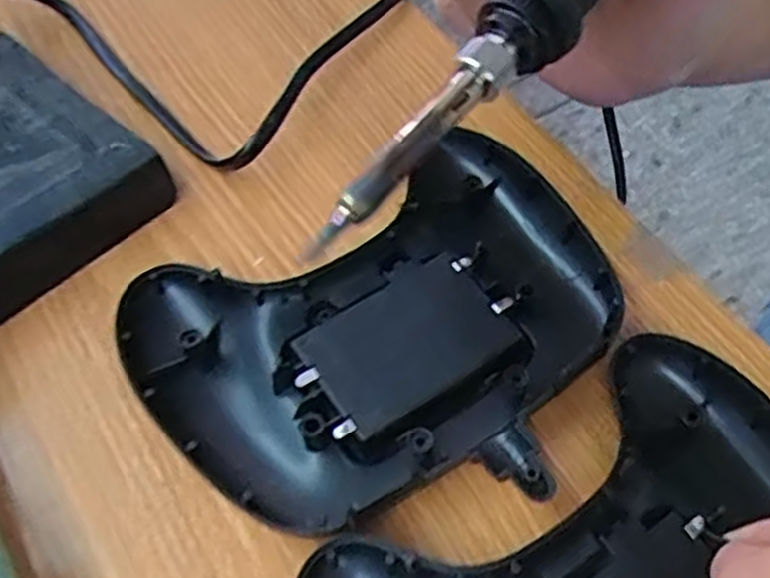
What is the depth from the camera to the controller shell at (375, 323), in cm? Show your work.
Edge pixels: (178, 448), (603, 251)
Real size across the view ≈ 12.5 cm
Apparent size = sqrt((603 - 178)^2 + (448 - 251)^2) = 468 px
Focal length ≈ 790 px
Depth = focal length * real size / apparent size = 790 * 12.5 / 468 = 21.1 cm
